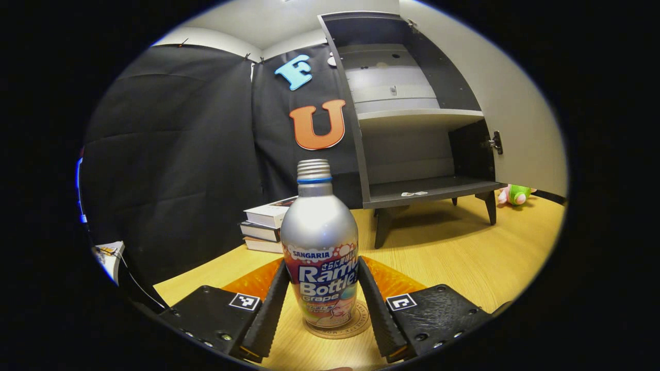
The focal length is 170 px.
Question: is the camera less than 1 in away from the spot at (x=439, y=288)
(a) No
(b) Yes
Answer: (a)

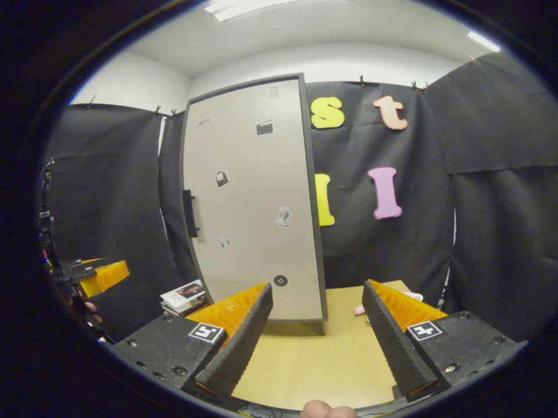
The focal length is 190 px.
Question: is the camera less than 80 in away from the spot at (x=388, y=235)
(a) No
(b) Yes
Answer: (b)

